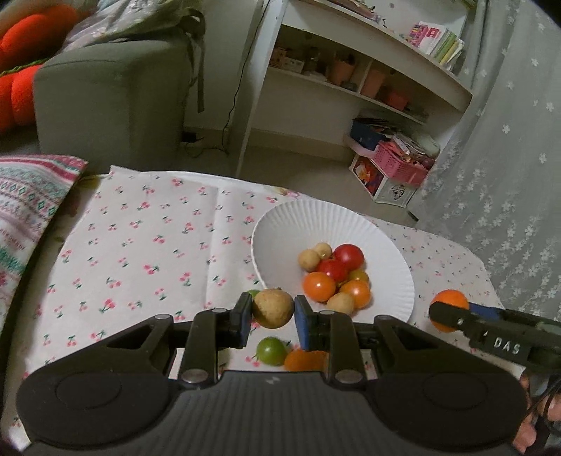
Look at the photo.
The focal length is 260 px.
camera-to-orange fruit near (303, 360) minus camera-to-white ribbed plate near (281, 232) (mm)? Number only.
-109
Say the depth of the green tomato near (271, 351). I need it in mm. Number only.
220
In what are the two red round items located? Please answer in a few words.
In the round dish
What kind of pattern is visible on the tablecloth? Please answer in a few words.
A small floral pattern
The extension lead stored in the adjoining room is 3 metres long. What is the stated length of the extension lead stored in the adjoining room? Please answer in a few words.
3 metres
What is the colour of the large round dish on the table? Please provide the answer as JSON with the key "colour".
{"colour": "white"}
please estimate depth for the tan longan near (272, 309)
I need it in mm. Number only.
145
